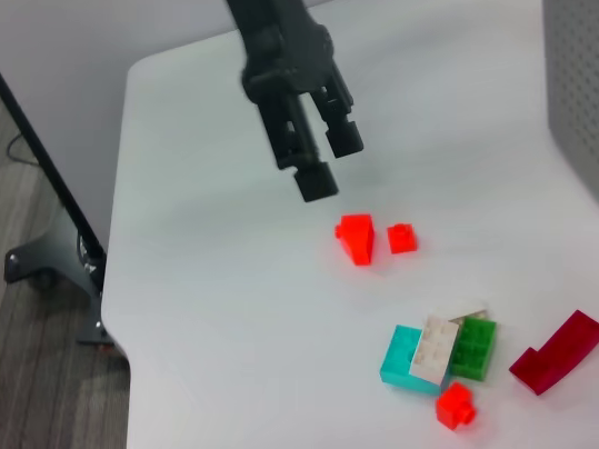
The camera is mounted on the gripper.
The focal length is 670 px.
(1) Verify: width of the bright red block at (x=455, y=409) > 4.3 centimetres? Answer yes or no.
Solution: no
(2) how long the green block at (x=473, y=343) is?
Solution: I'd guess 3.2 centimetres.
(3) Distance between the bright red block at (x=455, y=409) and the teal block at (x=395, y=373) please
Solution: Around 3.4 centimetres, point to point.
